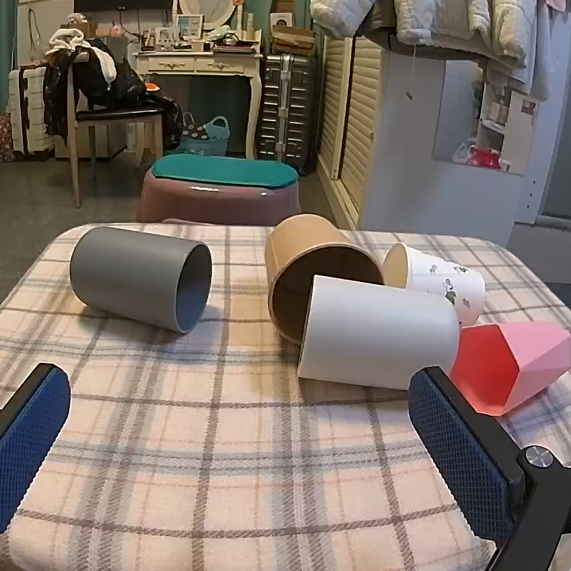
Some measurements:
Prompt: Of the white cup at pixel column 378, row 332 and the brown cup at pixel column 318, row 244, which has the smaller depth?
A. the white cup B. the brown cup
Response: A. the white cup

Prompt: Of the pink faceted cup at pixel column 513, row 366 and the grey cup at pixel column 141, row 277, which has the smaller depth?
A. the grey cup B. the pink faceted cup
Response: B. the pink faceted cup

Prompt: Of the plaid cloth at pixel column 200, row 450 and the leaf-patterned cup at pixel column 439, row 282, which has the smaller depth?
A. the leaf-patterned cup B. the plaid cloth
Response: B. the plaid cloth

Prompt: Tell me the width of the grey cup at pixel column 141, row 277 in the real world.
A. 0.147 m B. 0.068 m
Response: B. 0.068 m

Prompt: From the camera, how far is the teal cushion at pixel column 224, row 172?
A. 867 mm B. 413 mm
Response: A. 867 mm

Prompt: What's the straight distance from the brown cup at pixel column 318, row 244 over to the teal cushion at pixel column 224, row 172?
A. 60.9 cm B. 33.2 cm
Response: A. 60.9 cm

